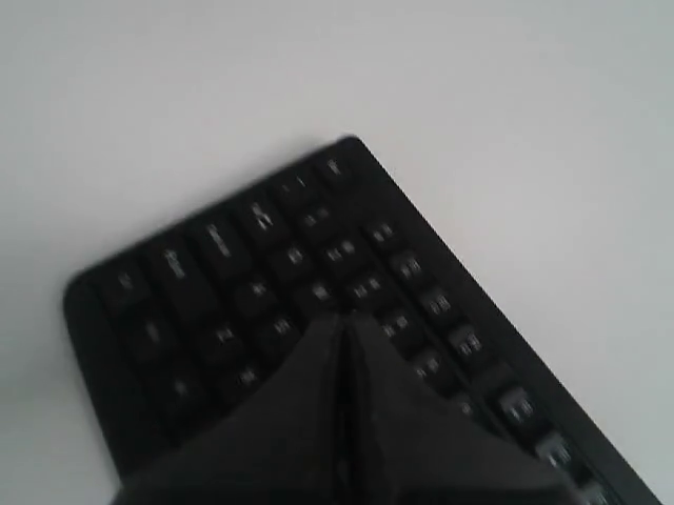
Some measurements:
Operator: Is the keyboard at (x=183, y=321) found on the right side of the jaws from the camera's view? Return JSON.
Robot: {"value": false}
